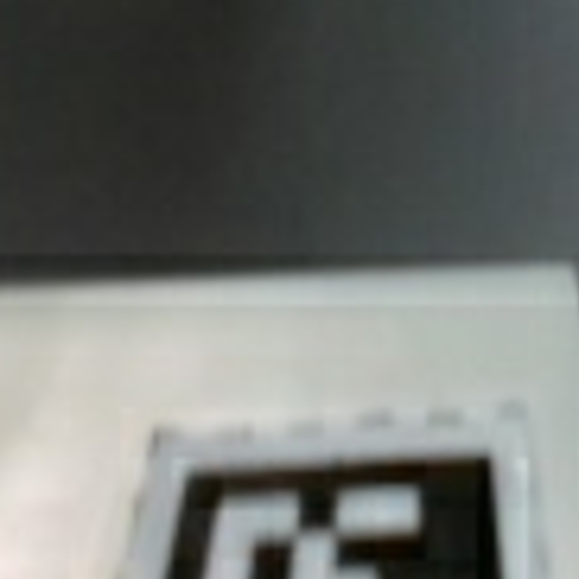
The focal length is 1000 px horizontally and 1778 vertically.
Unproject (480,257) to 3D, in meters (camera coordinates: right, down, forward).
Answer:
(0.027, -0.002, 0.140)

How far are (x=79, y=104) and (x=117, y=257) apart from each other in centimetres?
1.3

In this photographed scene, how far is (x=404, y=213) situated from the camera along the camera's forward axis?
14.0cm

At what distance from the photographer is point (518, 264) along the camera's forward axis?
5.51 inches

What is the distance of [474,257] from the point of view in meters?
0.140

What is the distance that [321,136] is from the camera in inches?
5.44

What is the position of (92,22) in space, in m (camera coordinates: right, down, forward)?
(-0.026, -0.020, 0.137)

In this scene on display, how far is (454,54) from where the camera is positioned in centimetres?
13.4

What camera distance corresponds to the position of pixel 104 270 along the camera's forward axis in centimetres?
14.5

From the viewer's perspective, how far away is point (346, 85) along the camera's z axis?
136 mm

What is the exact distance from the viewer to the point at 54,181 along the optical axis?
14.3 centimetres

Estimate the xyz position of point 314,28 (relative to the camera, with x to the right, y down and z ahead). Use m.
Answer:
(0.003, -0.020, 0.135)

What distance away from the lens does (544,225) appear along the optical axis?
0.139 metres
